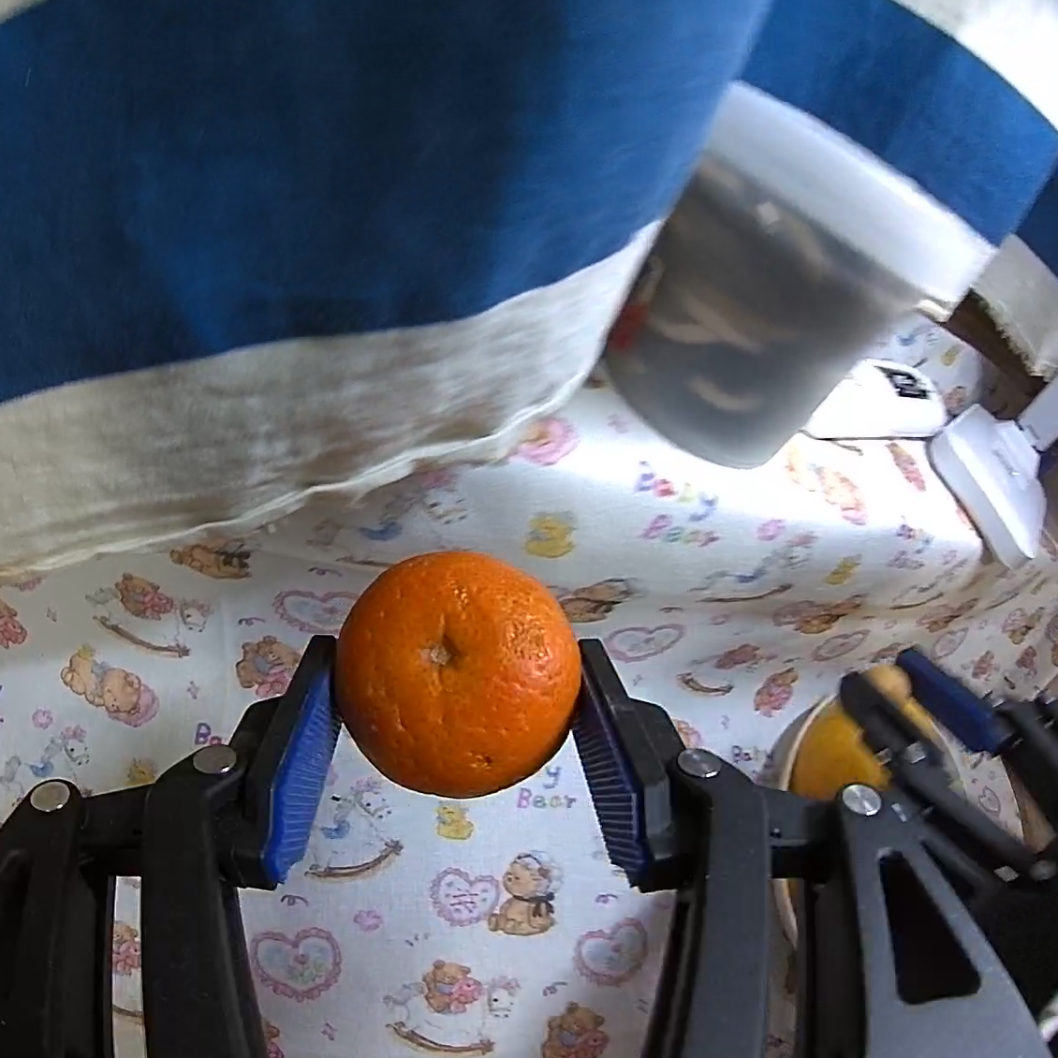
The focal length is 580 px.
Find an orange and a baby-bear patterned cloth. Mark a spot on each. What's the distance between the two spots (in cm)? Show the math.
Orange: pixel (455, 673), depth: about 9.5 cm
Baby-bear patterned cloth: pixel (461, 948), depth: about 17.9 cm
Gap across the image: about 14.9 cm
Depth gap = 17.9 - 9.5 = 8.4 cm
Total distance = sqrt(gap across the image^2 + depth gap^2) = sqrt(14.9^2 + 8.4^2) = 17.1 cm
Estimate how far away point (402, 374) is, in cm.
9.2
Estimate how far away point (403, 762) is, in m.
0.094
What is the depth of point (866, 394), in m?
0.201
